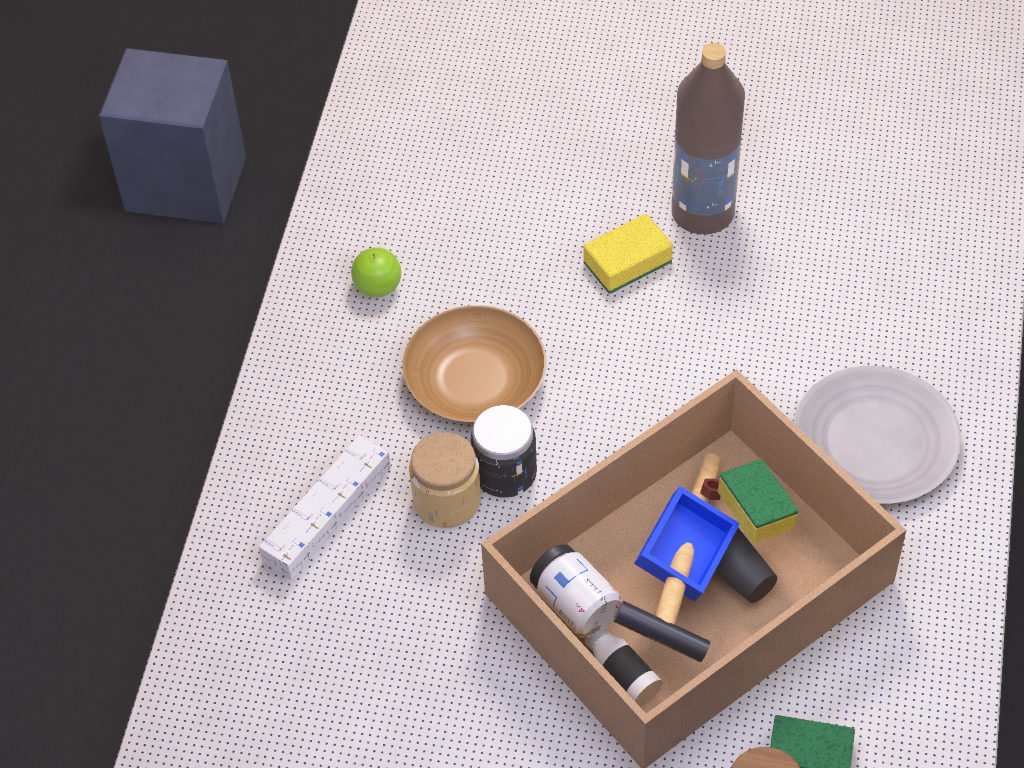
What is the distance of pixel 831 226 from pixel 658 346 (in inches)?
12.43

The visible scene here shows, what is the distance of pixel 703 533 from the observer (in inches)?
100.60

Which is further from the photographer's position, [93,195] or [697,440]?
[93,195]

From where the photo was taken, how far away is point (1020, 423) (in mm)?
3638

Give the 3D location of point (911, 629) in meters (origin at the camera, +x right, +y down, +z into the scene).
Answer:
(0.480, 0.295, 2.558)

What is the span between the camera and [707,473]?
2.648 meters

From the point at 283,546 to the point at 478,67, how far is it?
865 millimetres

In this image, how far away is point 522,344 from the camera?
110.19 inches

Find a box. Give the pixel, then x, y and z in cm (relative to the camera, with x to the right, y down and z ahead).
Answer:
[325, 507], at (-23.1, 15.3, 263.8)

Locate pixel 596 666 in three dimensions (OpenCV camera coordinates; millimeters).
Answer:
(96, 319, 2407)

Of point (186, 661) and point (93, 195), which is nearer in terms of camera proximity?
point (186, 661)

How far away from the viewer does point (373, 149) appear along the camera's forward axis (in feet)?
9.934

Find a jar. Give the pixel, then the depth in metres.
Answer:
(445, 480), 2.582 metres

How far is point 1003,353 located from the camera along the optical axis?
2790 mm

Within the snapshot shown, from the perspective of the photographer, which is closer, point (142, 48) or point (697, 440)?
point (697, 440)

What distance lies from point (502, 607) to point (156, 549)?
1.130 meters

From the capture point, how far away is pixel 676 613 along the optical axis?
8.055 feet

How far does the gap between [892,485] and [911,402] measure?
0.429ft

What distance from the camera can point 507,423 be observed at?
262.8 cm
